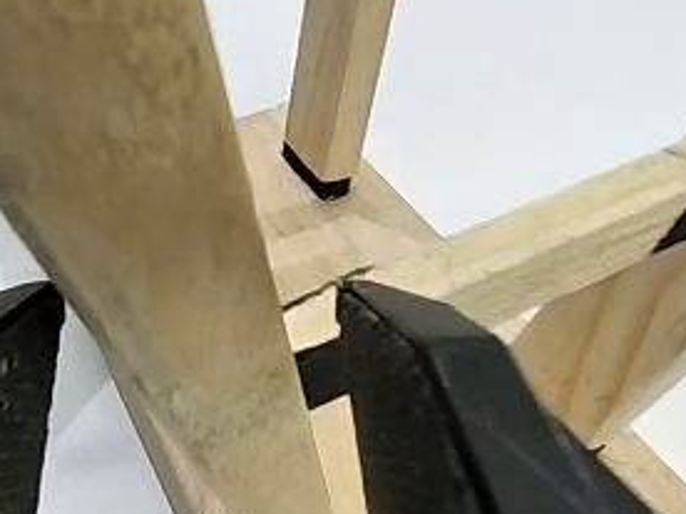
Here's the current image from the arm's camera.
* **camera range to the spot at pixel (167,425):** 10.8 cm.
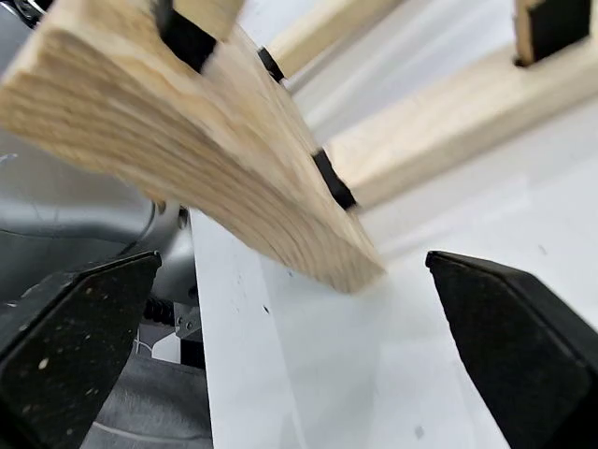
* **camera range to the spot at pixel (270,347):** 16.3 cm.
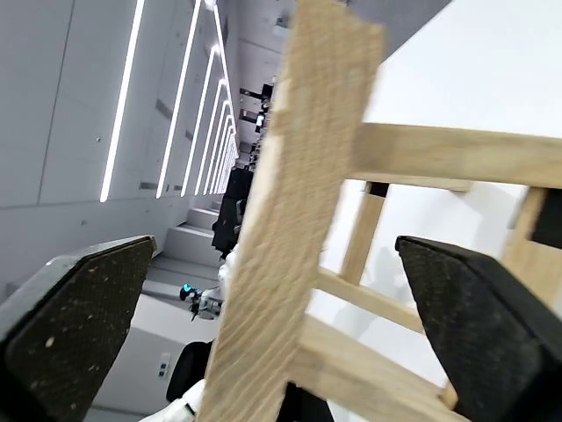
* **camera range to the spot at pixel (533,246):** 11.2 cm.
